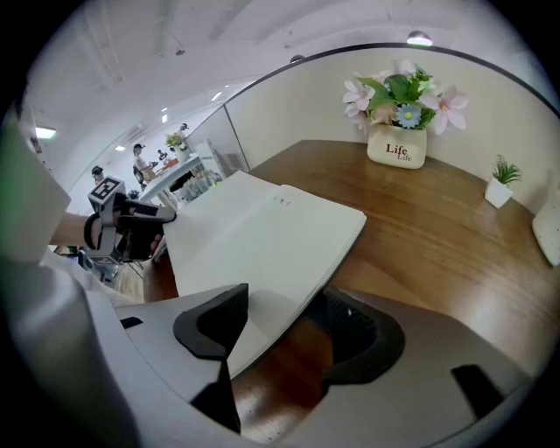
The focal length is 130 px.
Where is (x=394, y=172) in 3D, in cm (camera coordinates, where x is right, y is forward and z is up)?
(19.5, 19.3, 8.9)

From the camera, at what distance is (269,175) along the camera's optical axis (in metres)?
0.289

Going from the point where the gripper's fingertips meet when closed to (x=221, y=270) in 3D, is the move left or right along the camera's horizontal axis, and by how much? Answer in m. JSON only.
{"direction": "left", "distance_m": 0.056}

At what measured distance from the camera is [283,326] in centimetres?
8.8

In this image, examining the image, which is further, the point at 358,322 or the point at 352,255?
the point at 352,255

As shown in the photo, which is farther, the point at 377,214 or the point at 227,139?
the point at 227,139

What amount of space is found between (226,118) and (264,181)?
0.759 metres

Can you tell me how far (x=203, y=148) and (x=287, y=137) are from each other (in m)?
0.649

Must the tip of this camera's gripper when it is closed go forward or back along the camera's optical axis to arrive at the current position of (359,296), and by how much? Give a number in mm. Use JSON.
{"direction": "back", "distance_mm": 38}

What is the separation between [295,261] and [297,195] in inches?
3.80

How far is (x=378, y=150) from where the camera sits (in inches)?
8.21

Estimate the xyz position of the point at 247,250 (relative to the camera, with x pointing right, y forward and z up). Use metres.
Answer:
(-0.041, 0.134, -0.030)

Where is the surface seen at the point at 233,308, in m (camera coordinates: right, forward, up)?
(-0.033, 0.069, -0.053)

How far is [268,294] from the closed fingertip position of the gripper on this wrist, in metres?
0.017

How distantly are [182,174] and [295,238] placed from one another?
1.319 m

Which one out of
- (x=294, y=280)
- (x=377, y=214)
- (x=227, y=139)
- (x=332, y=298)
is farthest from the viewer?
(x=227, y=139)

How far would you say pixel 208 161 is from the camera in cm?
82.9

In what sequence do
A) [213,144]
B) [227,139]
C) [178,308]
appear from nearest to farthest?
[178,308] → [227,139] → [213,144]

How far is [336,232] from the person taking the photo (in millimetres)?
133

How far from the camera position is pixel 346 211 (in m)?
0.148

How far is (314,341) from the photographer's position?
0.082 metres

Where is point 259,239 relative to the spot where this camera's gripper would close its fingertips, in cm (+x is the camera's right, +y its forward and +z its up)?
(-2.4, 4.3, 3.3)

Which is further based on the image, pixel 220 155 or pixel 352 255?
pixel 220 155

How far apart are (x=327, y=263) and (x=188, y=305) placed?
0.108 metres

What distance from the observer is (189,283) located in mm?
114

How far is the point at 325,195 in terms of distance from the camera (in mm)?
194

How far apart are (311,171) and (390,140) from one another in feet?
0.532
